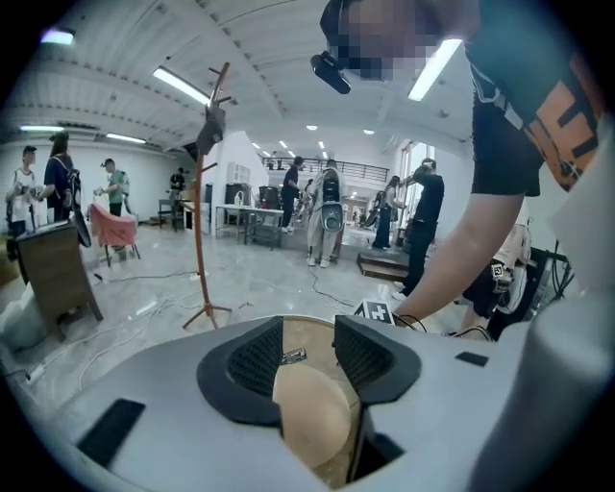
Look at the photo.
Which is closer to where the photo was taken from, the spot at <211, 271> or the spot at <275, 237>?
1: the spot at <211, 271>
2: the spot at <275, 237>
1

is the spot at <405, 317> nearer to camera compared to the spot at <233, 221>
1: Yes
2: No
1

How far does the spot at <186, 222> lie from the point of view of this shot?
1: 30.1 feet
2: 20.5 feet
3: 14.0 feet
4: 9.6 feet
4

